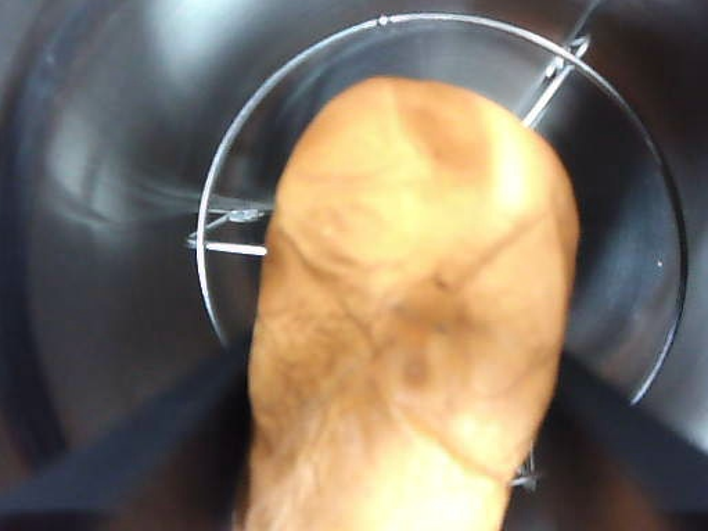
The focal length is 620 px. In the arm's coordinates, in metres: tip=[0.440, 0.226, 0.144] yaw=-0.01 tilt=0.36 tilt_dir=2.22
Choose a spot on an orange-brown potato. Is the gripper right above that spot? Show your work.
Orange-brown potato: at (419, 323)
Where the gripper would land: (391, 346)
Error right in the picture ≈ 0.011 m
Error up in the picture ≈ 0.014 m
Picture right, in the arm's axes = (cos(yaw), sin(yaw)) = (cos(-0.01), sin(-0.01)) = (1.000, -0.010)
Picture up, in the arm's axes = (-sin(yaw), cos(yaw)) = (0.010, 1.000)
Move = error right × picture right + error up × picture up = 0.011 × (1.000, -0.010) + 0.014 × (0.010, 1.000) = (0.011, 0.014) m
New position = tip + move = (0.440, 0.226) + (0.011, 0.014) = (0.451, 0.240) m
Length of the move = √(0.011² + 0.014²) = 0.018 m
Lined up (within 0.02 m)? 0.018 < 0.02, so yes
